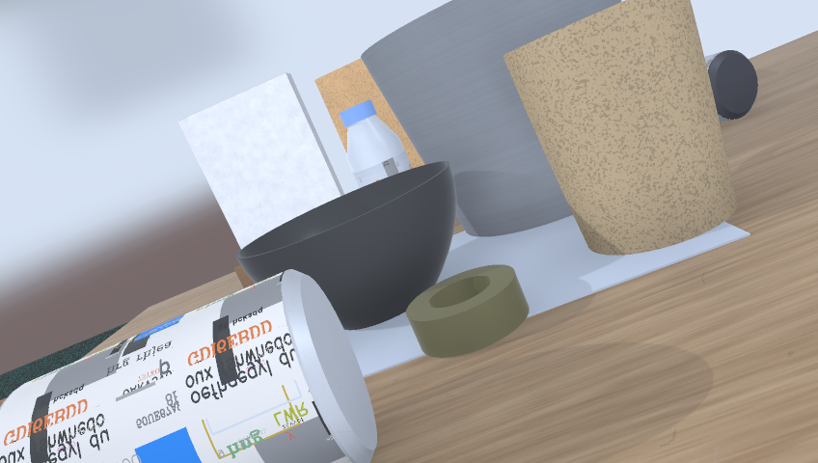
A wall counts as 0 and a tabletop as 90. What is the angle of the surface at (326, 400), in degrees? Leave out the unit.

1

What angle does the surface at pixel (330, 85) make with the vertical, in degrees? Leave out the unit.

0

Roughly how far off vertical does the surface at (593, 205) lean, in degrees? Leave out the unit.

5

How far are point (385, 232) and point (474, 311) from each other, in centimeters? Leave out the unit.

7.1

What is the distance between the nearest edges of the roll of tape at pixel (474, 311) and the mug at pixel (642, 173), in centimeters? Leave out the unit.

4.9

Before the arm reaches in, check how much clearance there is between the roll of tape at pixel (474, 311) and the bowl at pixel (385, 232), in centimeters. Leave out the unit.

2.0

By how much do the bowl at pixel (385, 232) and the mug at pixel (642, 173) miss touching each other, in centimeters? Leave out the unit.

5.4

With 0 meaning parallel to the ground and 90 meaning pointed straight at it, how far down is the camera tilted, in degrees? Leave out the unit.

11

